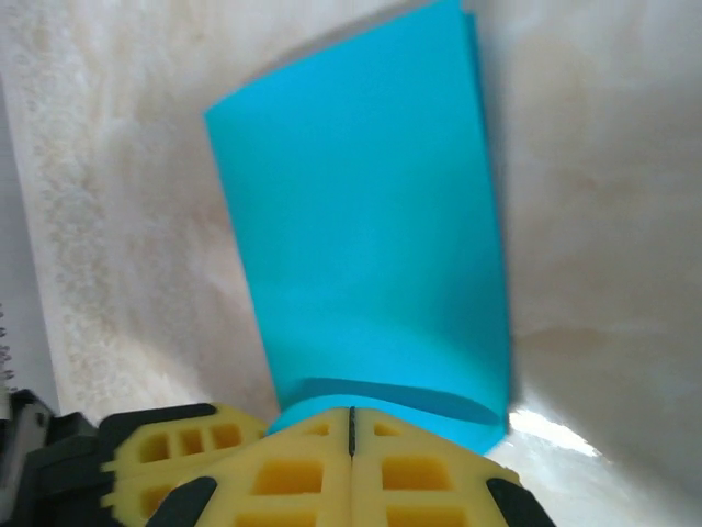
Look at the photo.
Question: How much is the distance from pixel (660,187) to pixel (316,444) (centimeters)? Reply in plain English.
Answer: The distance is about 7.5 centimeters.

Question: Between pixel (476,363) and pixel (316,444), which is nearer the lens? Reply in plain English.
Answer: Pixel (316,444) is closer.

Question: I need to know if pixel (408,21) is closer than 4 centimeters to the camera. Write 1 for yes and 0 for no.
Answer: 0

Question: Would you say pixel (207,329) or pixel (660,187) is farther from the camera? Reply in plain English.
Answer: I think pixel (207,329).

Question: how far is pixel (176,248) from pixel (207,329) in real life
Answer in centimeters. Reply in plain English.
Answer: About 4.7 centimeters.

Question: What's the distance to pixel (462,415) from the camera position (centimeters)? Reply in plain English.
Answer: 11.1 centimeters.

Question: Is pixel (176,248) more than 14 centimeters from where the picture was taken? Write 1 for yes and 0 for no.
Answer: 1

